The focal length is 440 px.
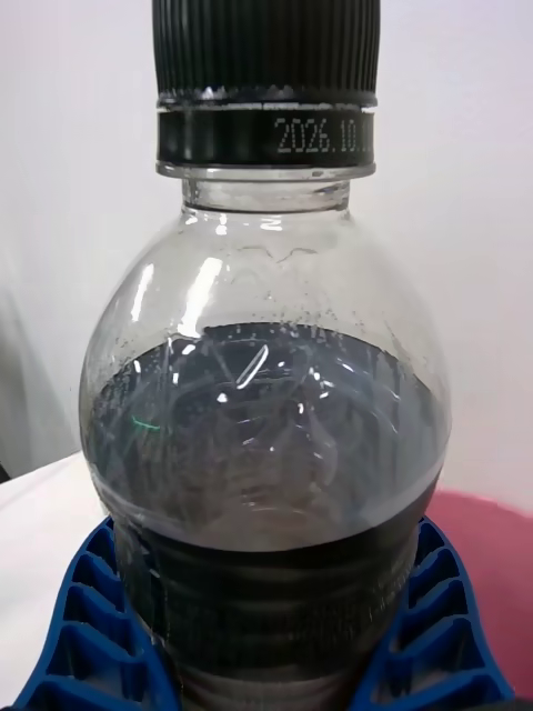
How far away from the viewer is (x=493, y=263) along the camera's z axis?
286 millimetres

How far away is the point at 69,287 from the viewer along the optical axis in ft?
2.78

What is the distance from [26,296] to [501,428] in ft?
3.45

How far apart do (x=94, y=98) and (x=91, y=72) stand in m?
0.03

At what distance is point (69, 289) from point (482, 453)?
0.78m

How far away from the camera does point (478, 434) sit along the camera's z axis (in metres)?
0.33

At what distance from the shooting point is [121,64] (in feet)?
1.76

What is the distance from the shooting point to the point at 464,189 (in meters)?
0.29

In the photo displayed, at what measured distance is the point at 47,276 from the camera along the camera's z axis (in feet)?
2.99

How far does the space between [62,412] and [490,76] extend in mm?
1095

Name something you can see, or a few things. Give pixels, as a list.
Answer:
- bottle [268, 444]

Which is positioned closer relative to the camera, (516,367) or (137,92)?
(516,367)

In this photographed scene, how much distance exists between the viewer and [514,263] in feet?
0.91

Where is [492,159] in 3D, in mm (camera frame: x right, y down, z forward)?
(145, -125, 271)

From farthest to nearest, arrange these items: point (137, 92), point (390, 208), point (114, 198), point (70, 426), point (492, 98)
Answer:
point (70, 426) → point (114, 198) → point (137, 92) → point (390, 208) → point (492, 98)

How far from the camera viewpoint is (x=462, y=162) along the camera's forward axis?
0.28 metres

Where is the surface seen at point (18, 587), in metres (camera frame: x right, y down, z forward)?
(-0.332, 0.311, 0.587)

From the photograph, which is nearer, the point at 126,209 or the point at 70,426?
the point at 126,209
